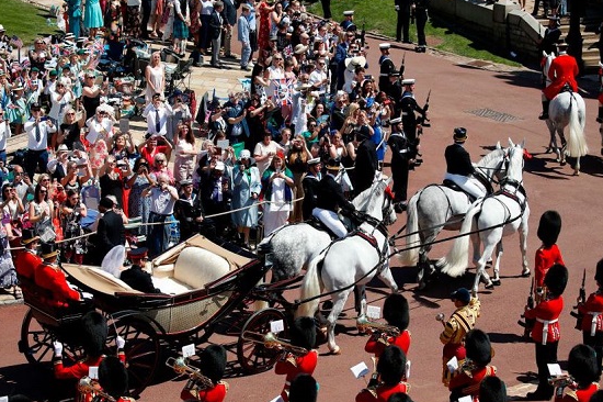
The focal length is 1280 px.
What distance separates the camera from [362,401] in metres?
12.9

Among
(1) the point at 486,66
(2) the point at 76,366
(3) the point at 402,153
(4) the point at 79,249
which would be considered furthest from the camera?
(1) the point at 486,66

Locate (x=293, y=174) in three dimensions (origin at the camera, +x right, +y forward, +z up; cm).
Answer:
(-13, 1961, 41)

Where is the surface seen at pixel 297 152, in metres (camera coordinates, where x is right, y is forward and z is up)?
(-0.06, 19.55, 0.74)

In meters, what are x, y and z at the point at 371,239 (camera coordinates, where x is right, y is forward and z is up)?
(0.89, 16.44, -0.50)

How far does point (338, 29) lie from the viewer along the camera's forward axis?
2684 cm

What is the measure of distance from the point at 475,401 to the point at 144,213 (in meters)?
6.91

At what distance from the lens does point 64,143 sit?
20829 millimetres

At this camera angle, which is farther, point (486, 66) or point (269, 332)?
point (486, 66)

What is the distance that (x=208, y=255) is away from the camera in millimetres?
15887

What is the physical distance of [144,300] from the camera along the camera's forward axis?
1464 centimetres

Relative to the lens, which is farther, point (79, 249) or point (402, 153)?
point (402, 153)

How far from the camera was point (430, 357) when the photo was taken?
16.2 m

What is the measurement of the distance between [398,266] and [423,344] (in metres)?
2.76

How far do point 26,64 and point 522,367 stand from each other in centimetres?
1205

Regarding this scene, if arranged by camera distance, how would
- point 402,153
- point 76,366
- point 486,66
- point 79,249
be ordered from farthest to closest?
point 486,66 → point 402,153 → point 79,249 → point 76,366

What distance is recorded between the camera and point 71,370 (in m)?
13.8

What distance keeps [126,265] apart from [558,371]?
6.11m

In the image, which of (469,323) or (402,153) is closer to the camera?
(469,323)

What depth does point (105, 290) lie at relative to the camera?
1464 cm

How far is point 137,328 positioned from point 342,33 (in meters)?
13.1

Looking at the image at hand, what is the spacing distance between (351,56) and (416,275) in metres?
7.94

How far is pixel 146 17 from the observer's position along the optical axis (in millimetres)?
29326
